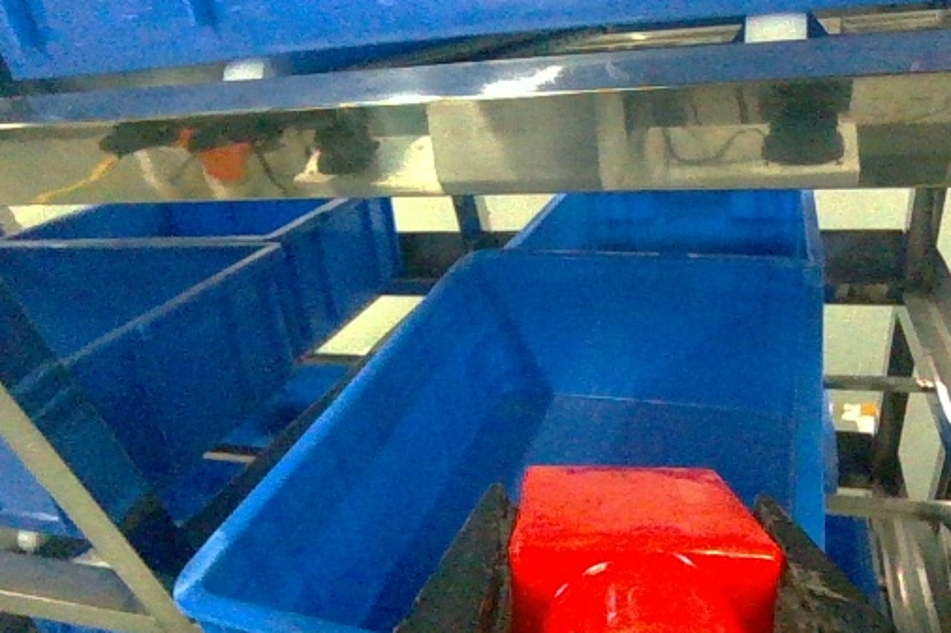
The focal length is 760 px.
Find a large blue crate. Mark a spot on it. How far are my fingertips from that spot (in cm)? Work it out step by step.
Where the fingertips would meet: at (627, 513), depth: about 10.1 cm
Large blue crate: at (538, 357), depth: about 78.1 cm
Forward = object depth - fingertip depth = 78.1 - 10.1 = 68.0 cm
Right of the fingertips: about -3.1 cm
Down from the fingertips: about -0.8 cm
Straight-line distance = sqrt(forward^2 + right^2 + down^2) = sqrt(68.0^2 + (-3.1)^2 + (-0.8)^2) = 68.1 cm
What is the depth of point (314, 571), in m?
0.50
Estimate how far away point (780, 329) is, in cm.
68.6
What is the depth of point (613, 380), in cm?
77.0
